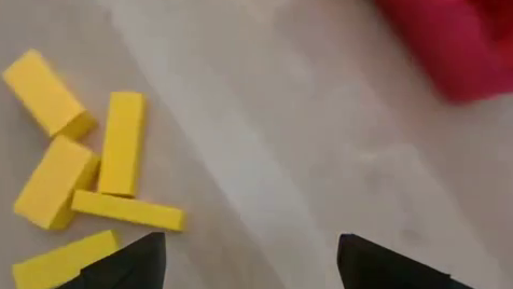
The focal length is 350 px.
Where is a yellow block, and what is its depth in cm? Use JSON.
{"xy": [63, 117], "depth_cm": 24.1}
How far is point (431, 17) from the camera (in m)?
0.235
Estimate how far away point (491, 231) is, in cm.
26.0
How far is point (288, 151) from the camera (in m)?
0.268
